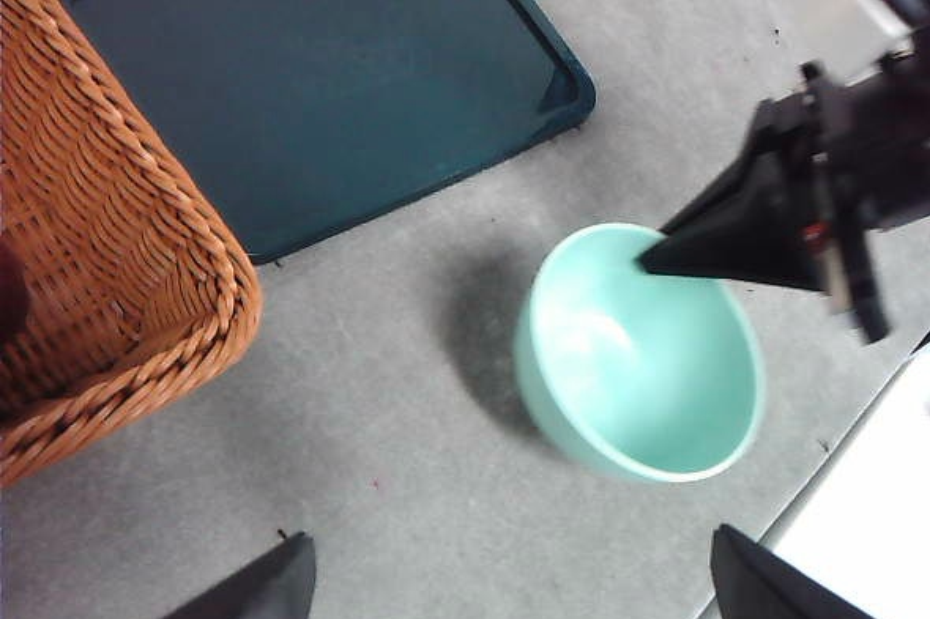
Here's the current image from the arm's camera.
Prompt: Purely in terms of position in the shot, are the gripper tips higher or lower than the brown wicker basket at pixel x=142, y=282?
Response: lower

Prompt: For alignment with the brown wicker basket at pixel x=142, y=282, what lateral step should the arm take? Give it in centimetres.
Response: left 14.1 centimetres

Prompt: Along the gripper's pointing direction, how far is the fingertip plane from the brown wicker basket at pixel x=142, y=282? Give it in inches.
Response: about 6.3 inches

